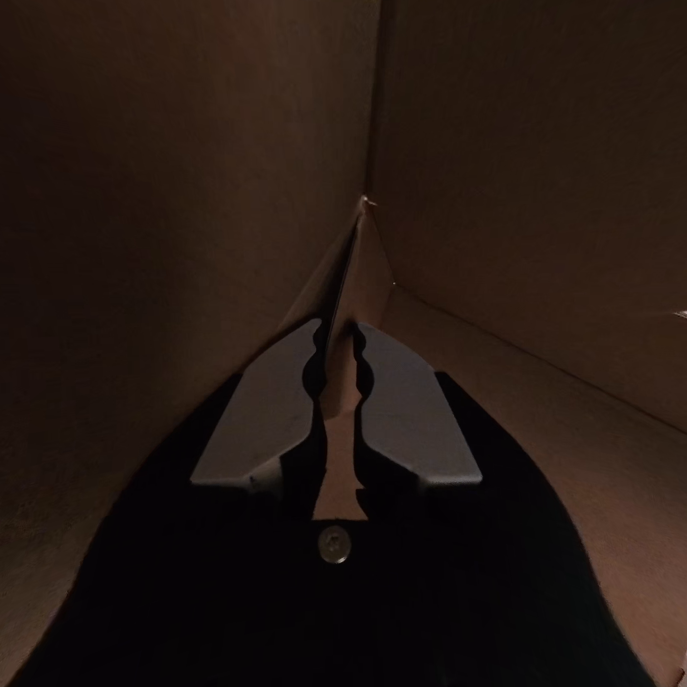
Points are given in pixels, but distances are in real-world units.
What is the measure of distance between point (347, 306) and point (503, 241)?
68 millimetres

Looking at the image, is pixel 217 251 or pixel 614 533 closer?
pixel 217 251

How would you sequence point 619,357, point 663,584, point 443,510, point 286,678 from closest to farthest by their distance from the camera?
point 286,678
point 443,510
point 619,357
point 663,584

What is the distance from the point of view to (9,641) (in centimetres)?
6.2

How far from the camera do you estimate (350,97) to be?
0.075 m

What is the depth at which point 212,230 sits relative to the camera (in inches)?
2.49

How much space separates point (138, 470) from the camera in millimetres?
66

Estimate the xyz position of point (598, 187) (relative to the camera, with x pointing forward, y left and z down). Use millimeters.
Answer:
(61, -54, -33)

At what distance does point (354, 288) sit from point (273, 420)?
8.0 centimetres

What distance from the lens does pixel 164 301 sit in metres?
0.061

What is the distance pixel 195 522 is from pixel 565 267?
0.119 meters

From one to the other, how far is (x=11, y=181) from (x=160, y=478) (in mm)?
58

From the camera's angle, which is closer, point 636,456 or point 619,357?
point 619,357

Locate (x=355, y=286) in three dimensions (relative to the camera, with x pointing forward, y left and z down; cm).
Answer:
(14.0, -0.6, -2.7)

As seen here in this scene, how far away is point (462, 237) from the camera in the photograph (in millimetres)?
107

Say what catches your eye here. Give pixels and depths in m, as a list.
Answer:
- dim brown cardboard box (520, 148): 0.062 m

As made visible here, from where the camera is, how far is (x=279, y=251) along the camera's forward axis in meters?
0.088

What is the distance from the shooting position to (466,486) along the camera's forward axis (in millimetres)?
63
